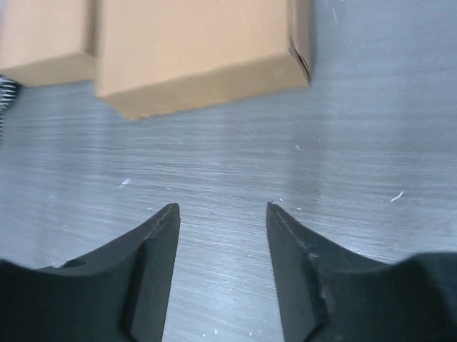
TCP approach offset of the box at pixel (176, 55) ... 21 centimeters
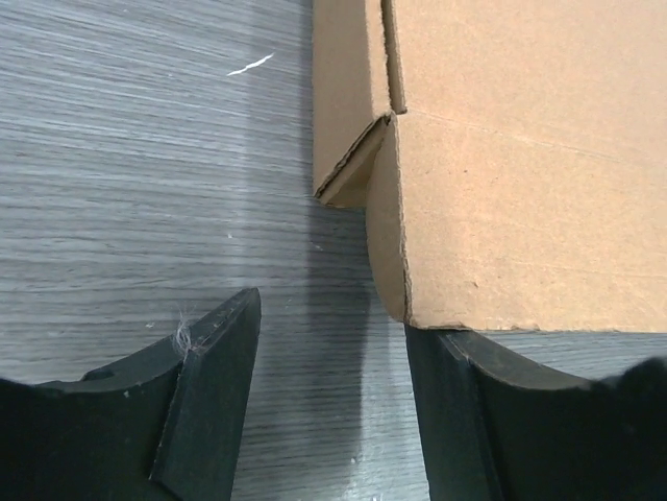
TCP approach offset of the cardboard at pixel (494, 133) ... 3 centimeters
